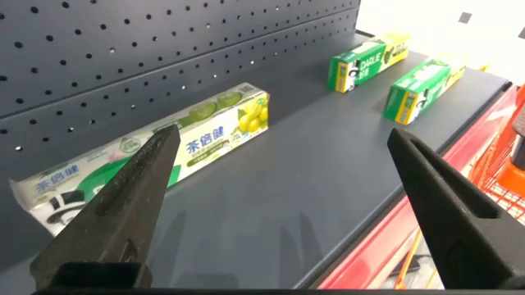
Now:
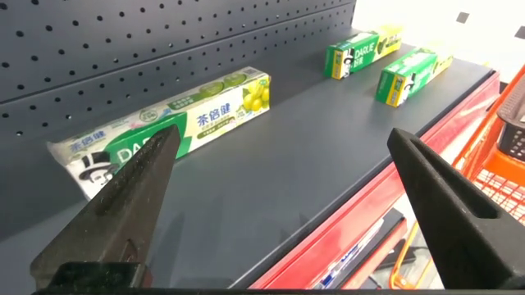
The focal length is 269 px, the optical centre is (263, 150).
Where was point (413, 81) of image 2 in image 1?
[425, 97]
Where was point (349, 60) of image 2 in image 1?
[354, 72]
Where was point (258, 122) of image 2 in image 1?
[256, 144]
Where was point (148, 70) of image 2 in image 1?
[135, 86]
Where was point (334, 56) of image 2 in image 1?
[338, 68]
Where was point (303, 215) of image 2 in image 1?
[306, 262]
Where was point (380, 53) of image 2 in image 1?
[386, 63]
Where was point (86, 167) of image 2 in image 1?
[55, 209]
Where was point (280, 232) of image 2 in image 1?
[280, 284]
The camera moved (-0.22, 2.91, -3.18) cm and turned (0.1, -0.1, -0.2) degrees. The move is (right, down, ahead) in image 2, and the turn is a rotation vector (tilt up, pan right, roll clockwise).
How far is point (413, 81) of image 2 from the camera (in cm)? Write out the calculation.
In image 1: (425, 97)
Lens distortion: small
With the camera's turn undone = (425, 97) rotated by (-0.1, 0.1, 0.2) degrees = (426, 98)
Shift in y = 98 - 81 = 17 px
Pixels from centre = 98 - 150 = -52 px
Depth = (focal length * move down - pixels from centre * move ahead) / shift = (269 * 2.91 - (-52) * (-3.18)) / 17 = (782.79 - 165.36) / 17 = 617.43 / 17 = 36.3 cm
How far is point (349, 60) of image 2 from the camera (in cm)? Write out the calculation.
In image 1: (354, 72)
Lens distortion: small
With the camera's turn undone = (354, 72) rotated by (-0.1, 0.1, 0.2) degrees = (355, 73)
Shift in y = 73 - 60 = 13 px
Pixels from centre = 73 - 150 = -77 px
Depth = (focal length * move down - pixels from centre * move ahead) / shift = (269 * 2.91 - (-77) * (-3.18)) / 13 = (782.79 - 244.86) / 13 = 537.93 / 13 = 41.4 cm
